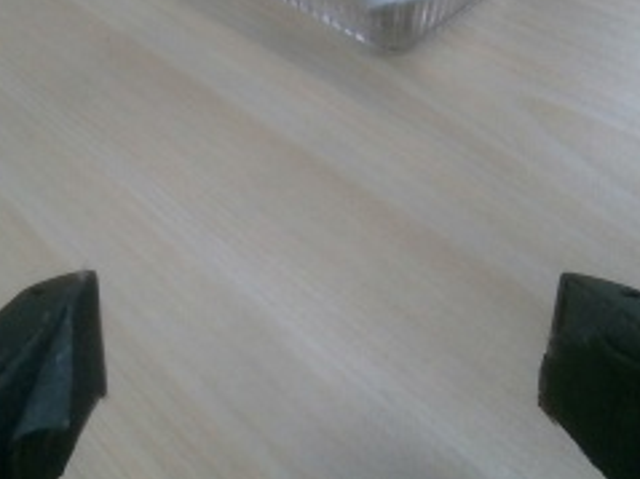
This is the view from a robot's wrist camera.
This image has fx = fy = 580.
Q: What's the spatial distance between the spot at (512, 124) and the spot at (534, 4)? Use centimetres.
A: Around 6.8 centimetres, point to point.
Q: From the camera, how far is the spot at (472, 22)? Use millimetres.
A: About 232 millimetres.
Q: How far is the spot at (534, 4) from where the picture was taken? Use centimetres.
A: Its depth is about 23.7 centimetres.
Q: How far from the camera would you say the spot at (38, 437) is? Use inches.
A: 2.8 inches from the camera.
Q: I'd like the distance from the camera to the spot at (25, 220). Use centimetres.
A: It's roughly 18.4 centimetres from the lens.
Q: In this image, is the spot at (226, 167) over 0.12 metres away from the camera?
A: yes
